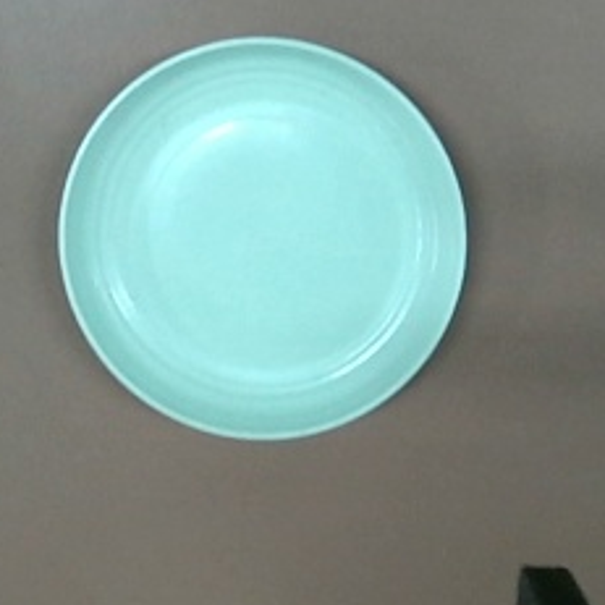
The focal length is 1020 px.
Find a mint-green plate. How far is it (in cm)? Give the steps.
Location: (265, 221)
Endpoints: (58, 238), (464, 238)
Apparent size = 464 - 58 = 406 px
Real size ≈ 19.9 cm
Depth = focal length * real size / apparent size = 1020 * 19.9 / 406 = 50.0 cm
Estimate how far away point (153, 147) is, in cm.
51.1
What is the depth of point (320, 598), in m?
0.554
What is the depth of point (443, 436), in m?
0.535
